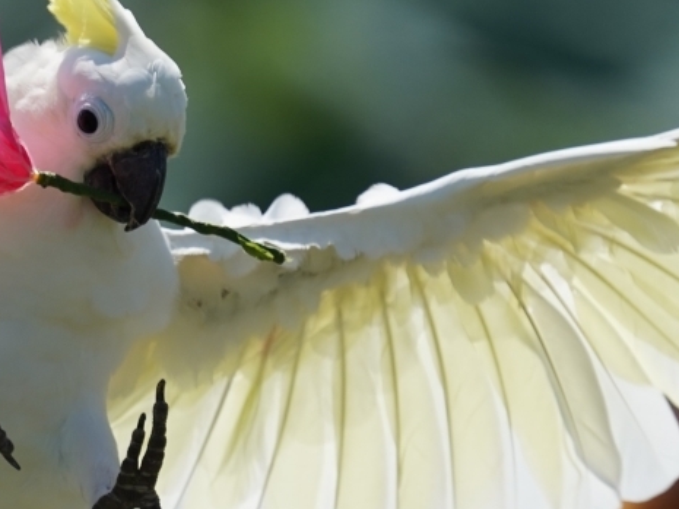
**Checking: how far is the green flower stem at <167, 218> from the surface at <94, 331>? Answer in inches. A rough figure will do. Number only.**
2

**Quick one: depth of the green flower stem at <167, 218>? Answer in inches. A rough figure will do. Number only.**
42

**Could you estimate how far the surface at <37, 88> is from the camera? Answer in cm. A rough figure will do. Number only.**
107

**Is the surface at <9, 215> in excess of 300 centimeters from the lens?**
Nope.

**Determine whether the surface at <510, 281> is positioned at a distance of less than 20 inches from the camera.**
Nope.

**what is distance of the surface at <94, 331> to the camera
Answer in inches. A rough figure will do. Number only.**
42

